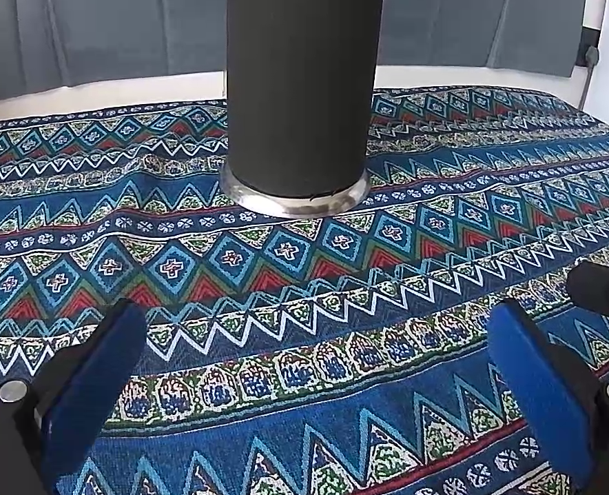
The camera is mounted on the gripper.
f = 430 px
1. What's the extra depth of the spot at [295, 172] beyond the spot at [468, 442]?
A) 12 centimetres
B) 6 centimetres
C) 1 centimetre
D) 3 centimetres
A) 12 centimetres
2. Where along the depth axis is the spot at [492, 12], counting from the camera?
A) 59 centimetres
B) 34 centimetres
A) 59 centimetres
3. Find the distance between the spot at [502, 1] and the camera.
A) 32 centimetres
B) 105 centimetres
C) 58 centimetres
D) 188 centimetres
C) 58 centimetres
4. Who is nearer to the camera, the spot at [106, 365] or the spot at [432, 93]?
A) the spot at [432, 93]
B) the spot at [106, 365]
B) the spot at [106, 365]
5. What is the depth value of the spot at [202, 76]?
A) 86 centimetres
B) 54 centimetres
B) 54 centimetres
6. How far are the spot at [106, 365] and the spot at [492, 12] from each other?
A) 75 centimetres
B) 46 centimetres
A) 75 centimetres
